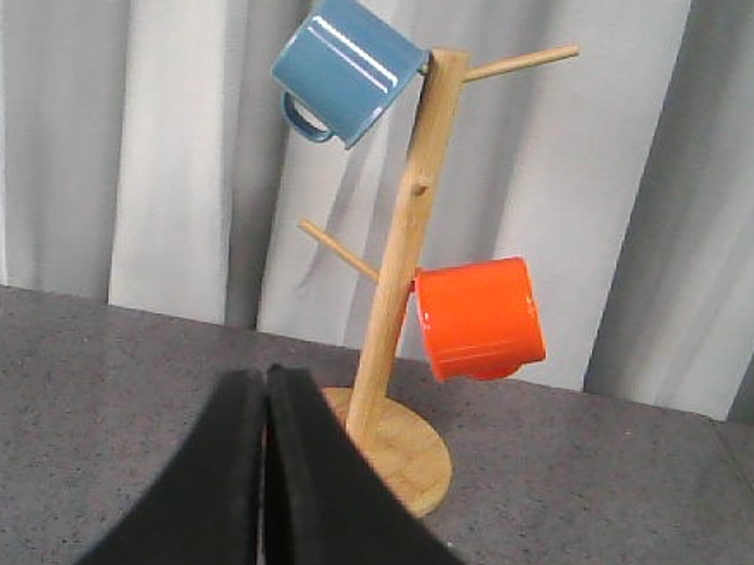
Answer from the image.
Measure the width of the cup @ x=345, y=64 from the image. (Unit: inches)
2.6 inches.

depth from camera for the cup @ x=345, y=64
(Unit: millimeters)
470 millimeters.

